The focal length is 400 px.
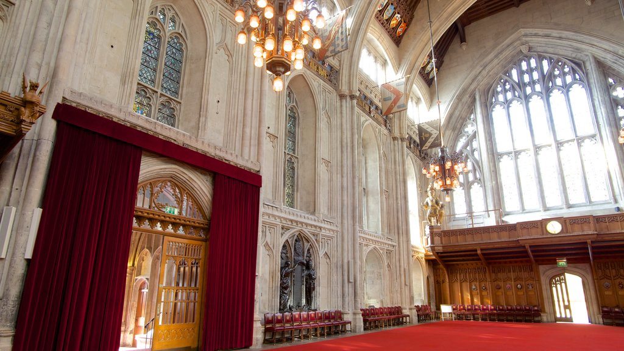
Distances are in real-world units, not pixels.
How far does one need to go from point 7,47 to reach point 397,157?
1469 centimetres

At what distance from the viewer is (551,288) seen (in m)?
16.8

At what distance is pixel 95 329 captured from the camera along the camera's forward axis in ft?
19.5

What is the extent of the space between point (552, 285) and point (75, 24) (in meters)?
18.9

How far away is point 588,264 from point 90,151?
1814cm

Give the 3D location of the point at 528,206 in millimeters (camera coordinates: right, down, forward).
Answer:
(10737, 1525, 19688)

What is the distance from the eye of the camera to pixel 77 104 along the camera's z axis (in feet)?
21.2

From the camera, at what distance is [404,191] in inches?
696

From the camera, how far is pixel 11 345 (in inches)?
201

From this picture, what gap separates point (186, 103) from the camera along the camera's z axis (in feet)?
30.5

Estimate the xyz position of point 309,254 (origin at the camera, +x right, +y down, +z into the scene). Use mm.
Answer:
(-81, 2345, 11805)

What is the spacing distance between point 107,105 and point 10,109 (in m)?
2.29

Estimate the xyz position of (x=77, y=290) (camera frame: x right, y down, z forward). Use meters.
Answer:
(-3.42, 1.68, 5.78)

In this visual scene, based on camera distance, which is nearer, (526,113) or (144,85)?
(144,85)

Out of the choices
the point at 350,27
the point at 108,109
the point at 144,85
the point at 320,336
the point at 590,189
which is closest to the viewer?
the point at 108,109

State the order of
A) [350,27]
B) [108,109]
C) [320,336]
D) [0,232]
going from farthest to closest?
[350,27], [320,336], [108,109], [0,232]

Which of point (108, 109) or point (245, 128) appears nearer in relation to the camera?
point (108, 109)

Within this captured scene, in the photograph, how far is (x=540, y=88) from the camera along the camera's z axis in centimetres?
2073

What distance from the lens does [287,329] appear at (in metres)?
9.29

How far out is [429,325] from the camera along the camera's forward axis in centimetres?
1448

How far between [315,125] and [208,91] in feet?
15.4

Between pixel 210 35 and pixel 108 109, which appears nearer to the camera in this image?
pixel 108 109

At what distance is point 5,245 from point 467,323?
14511mm
